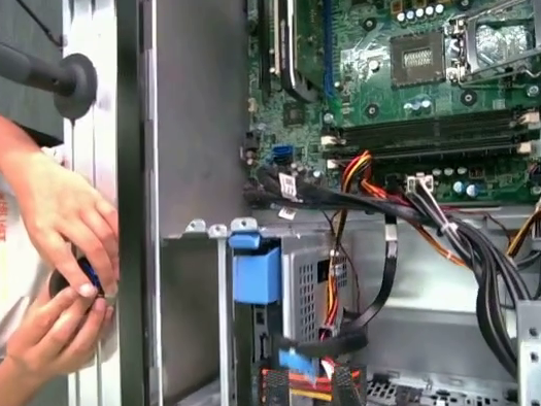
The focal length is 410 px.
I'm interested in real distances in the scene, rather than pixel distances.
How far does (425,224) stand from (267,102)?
0.192 meters

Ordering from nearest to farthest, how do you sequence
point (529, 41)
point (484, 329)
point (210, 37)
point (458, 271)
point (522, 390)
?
point (522, 390), point (484, 329), point (529, 41), point (458, 271), point (210, 37)

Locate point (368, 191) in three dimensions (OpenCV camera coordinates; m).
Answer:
(0.073, -0.009, 0.302)

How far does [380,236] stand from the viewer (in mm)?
351

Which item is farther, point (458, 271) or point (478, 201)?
point (458, 271)

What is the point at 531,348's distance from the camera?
0.165 m

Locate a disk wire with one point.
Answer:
(296, 360)

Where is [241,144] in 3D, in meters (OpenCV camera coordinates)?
(-0.027, -0.054, 0.385)

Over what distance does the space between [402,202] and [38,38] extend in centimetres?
182.6

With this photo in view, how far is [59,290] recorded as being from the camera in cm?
46.3

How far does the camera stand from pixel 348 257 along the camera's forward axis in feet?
1.141

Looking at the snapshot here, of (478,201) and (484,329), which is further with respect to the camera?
(478,201)

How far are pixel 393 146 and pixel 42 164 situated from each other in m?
0.416

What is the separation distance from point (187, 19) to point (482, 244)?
10.31 inches

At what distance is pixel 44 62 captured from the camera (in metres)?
0.490

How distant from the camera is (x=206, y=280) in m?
0.328

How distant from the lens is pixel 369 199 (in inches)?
11.11

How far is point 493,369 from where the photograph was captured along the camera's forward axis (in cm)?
30.8
